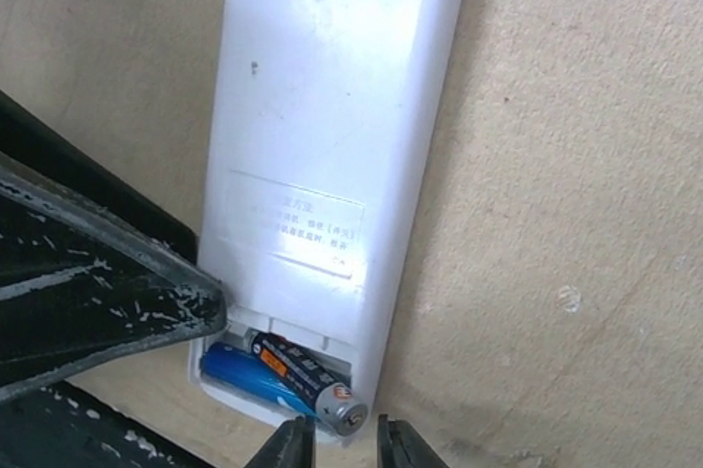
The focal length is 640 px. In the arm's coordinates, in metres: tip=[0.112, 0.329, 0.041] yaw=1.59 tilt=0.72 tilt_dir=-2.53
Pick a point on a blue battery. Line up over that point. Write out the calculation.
Blue battery: at (239, 373)
Where the gripper would land: (372, 408)
Gap right in the image ≈ -0.041 m
Gap up in the image ≈ 0.003 m
Image right, in the arm's axes = (cos(yaw), sin(yaw)) = (cos(1.59), sin(1.59)) = (-0.019, 1.000)
Image up, in the arm's axes = (-sin(yaw), cos(yaw)) = (-1.000, -0.019)
Move = gap right * image right + gap up * image up = -0.041 * (-0.019, 1.000) + 0.003 * (-1.000, -0.019) = (-0.002, -0.041) m
Goal = tip + move = (0.112, 0.329) + (-0.002, -0.041) = (0.110, 0.288) m
Distance to move = sqrt((-0.002)^2 + (-0.041)^2) = 0.041 m
Already lined up (within 0.02 m)? 0.041 >= 0.02, so no
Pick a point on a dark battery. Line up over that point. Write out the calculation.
Dark battery: at (306, 377)
Where the gripper would land: (372, 408)
Gap right in the image ≈ -0.016 m
Gap up in the image ≈ 0.007 m
Image right, in the arm's axes = (cos(yaw), sin(yaw)) = (cos(1.59), sin(1.59)) = (-0.019, 1.000)
Image up, in the arm's axes = (-sin(yaw), cos(yaw)) = (-1.000, -0.019)
Move = gap right * image right + gap up * image up = -0.016 * (-0.019, 1.000) + 0.007 * (-1.000, -0.019) = (-0.007, -0.016) m
Goal = tip + move = (0.112, 0.329) + (-0.007, -0.016) = (0.105, 0.313) m
Distance to move = sqrt((-0.007)^2 + (-0.016)^2) = 0.017 m
Already lined up (within 0.02 m)? 0.017 < 0.02, so yes
